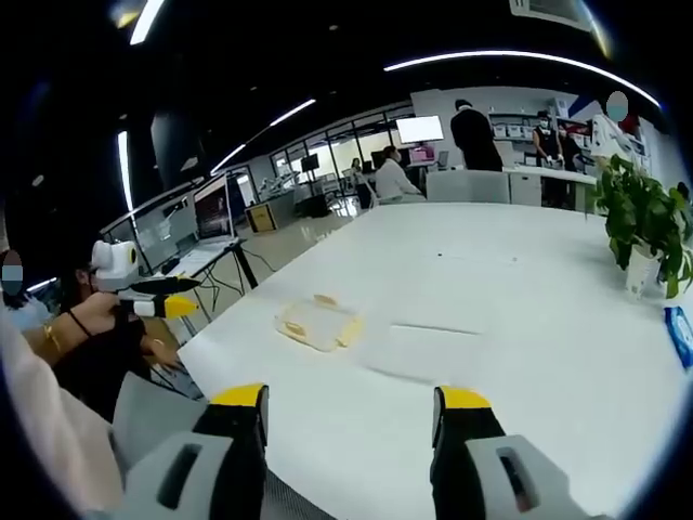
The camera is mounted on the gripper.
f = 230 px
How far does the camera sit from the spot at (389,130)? 456.7 centimetres.
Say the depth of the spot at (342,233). 94.0 centimetres.
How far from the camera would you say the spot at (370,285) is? 53.1 centimetres.
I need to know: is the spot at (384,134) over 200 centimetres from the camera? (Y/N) Y.
